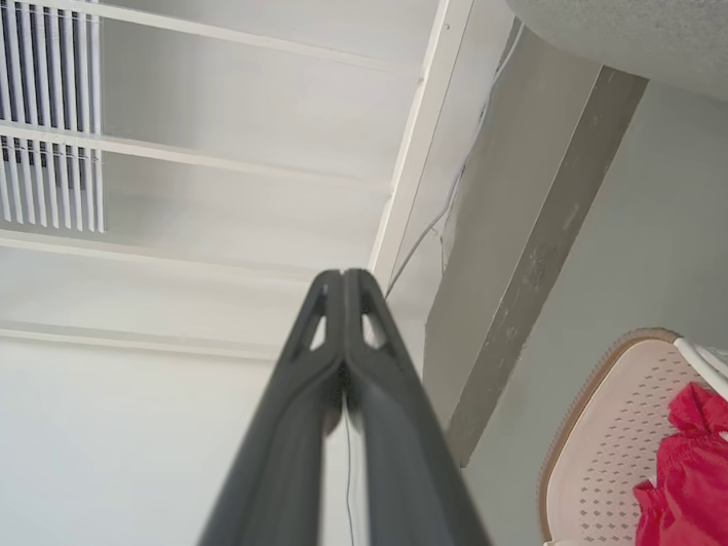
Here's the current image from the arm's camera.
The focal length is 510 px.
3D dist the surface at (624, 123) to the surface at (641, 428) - 36 cm
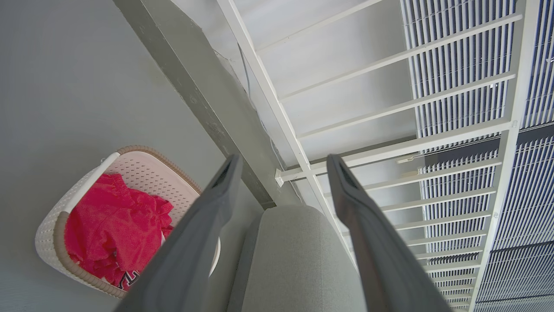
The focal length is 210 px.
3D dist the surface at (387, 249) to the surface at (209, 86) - 76 cm
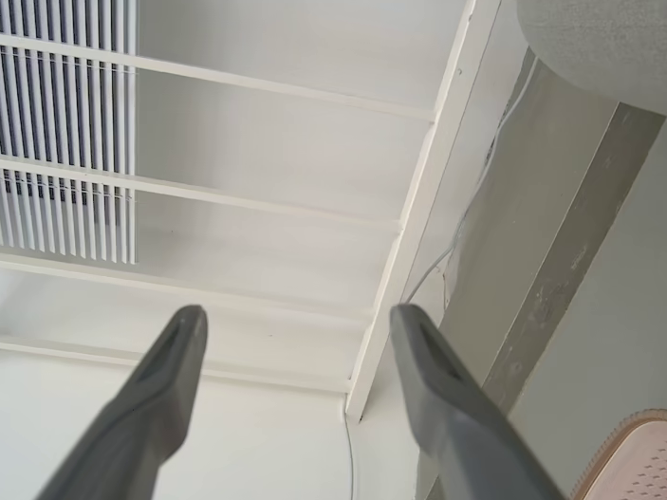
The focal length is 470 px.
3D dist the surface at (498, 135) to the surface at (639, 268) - 38 cm
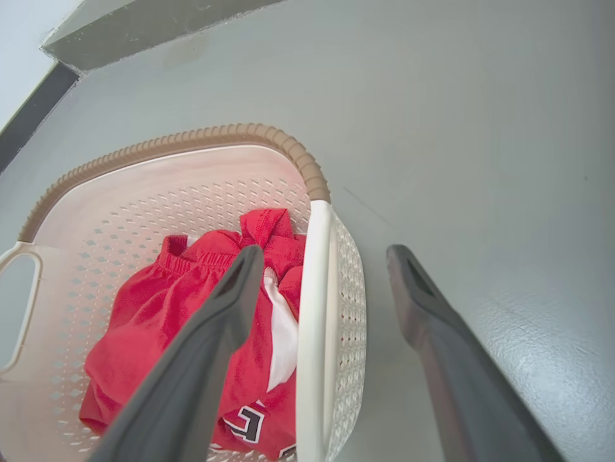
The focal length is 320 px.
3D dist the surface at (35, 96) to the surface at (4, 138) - 13 cm
